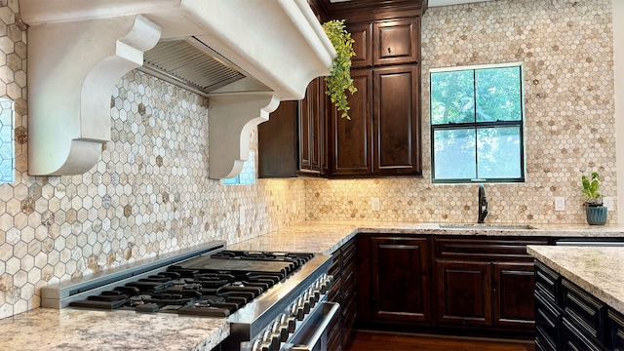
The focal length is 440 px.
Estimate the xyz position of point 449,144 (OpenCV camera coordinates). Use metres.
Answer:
(1.36, -0.30, 4.36)

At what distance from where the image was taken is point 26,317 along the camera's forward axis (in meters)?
1.21

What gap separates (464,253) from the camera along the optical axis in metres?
3.61

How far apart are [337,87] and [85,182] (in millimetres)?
1826

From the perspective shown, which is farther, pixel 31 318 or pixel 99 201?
pixel 99 201

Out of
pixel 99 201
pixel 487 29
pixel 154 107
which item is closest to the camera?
pixel 99 201

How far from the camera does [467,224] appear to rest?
407cm

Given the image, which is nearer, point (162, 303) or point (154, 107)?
point (162, 303)

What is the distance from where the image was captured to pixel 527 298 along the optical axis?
3.49m

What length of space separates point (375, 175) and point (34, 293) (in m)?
3.13

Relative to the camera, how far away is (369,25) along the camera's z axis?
4.09 meters

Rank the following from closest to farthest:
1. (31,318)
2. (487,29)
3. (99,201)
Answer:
(31,318) → (99,201) → (487,29)

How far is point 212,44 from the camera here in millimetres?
1464

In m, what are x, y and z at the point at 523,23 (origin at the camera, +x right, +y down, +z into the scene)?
(1.97, -1.42, 4.13)

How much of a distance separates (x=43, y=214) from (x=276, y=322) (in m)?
0.78

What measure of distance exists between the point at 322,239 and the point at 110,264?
1.54 m

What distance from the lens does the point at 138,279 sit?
166 centimetres

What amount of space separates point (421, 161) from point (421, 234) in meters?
0.72

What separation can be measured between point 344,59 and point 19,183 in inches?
78.9

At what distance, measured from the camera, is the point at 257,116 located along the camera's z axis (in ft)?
7.62

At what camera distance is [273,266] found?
1.90 metres

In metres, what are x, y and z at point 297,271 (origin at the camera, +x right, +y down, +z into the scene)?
(-0.06, 0.40, 1.86)

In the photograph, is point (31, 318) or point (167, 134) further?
point (167, 134)
